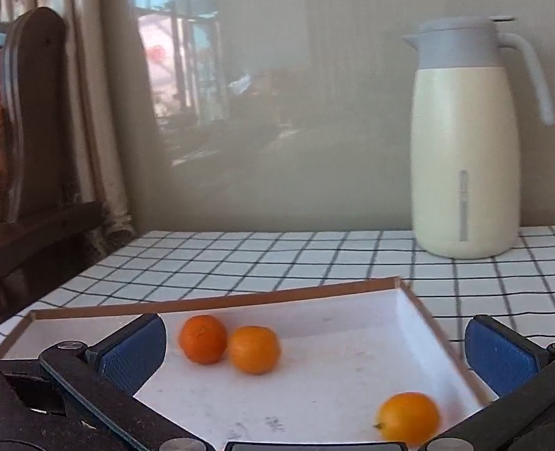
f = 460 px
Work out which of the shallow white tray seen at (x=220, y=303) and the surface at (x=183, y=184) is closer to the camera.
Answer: The shallow white tray seen at (x=220, y=303)
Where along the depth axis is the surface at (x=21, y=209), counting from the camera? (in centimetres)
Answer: 61.2 cm
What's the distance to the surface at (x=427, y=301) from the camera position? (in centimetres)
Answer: 41.3 cm
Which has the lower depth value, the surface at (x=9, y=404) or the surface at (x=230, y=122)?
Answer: The surface at (x=9, y=404)
